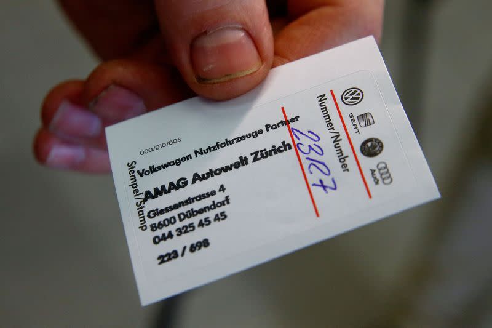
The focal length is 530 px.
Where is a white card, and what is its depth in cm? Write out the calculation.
Position in the image: (264, 170)
Edge pixels: (123, 224), (404, 116)
Size in pixels = sqrt((404 - 123)^2 + (224 - 116)^2) = 301 px
Real size ≈ 6.8 cm
Distance from the camera = focal length * real size / size in pixels = 530 * 6.8 / 301 = 12.0 cm
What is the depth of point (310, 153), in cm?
12.1
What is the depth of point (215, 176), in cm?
12.2
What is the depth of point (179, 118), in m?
0.130
